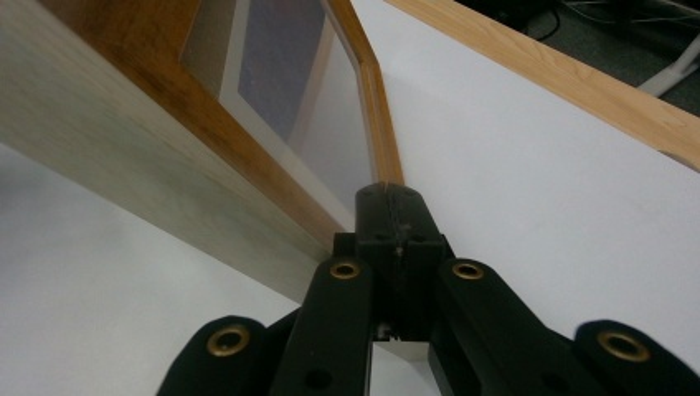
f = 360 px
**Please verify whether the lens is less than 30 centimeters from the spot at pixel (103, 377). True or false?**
True.

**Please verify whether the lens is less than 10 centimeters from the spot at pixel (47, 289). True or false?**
False.

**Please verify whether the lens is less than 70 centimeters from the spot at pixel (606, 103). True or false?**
True.

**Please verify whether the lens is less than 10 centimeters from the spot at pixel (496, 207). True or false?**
False.

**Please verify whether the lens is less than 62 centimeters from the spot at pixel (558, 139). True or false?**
True.

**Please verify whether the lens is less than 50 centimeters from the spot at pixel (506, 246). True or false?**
True.

